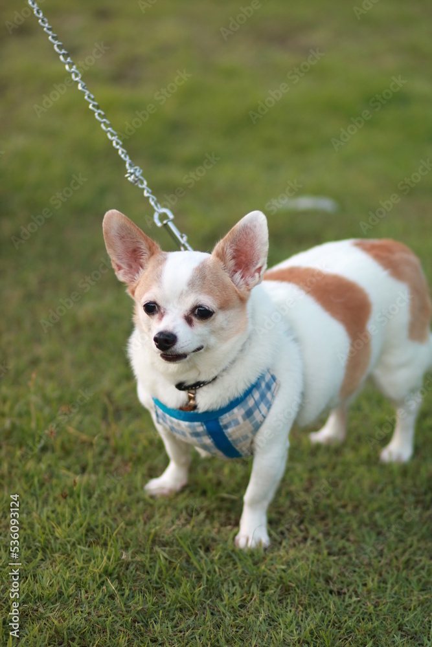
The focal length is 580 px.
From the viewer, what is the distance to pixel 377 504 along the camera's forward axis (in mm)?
3004

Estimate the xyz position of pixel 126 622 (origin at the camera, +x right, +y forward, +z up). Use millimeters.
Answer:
(-350, 2279, -1170)

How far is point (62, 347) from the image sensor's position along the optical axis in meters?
4.07

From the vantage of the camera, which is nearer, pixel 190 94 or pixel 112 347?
pixel 112 347

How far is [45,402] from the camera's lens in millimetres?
3490

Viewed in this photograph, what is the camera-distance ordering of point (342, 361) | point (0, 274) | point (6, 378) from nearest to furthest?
point (342, 361) → point (6, 378) → point (0, 274)

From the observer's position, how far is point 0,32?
8281mm

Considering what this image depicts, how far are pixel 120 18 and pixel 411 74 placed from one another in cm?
447

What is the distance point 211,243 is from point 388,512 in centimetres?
308

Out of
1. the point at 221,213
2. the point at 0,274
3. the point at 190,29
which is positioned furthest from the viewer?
the point at 190,29

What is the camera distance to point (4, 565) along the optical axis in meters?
2.44

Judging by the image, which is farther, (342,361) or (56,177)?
(56,177)

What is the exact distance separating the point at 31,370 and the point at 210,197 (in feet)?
10.0

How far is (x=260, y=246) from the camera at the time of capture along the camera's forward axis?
2381 millimetres

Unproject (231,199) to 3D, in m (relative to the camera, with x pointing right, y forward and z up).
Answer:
(0.16, 6.00, 1.28)

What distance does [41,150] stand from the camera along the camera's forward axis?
612cm

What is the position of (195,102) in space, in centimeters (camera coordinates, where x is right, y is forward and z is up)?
(-26, 739, 281)

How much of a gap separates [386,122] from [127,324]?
16.3 feet

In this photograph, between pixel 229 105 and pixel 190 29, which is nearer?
pixel 229 105

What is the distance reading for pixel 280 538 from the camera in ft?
9.17

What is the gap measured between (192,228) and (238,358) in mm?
3205

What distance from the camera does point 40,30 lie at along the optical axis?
8.45 m

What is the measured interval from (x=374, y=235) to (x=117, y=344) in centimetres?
286
